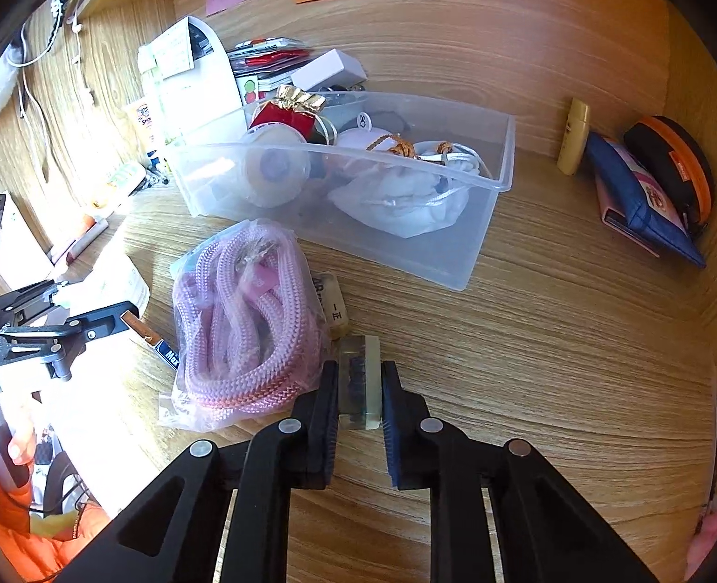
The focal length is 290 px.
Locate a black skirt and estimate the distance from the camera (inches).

The camera can't see the black skirt from here.

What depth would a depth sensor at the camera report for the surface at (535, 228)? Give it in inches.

I'd say 7.9 in.

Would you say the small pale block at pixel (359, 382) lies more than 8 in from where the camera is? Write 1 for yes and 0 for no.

0

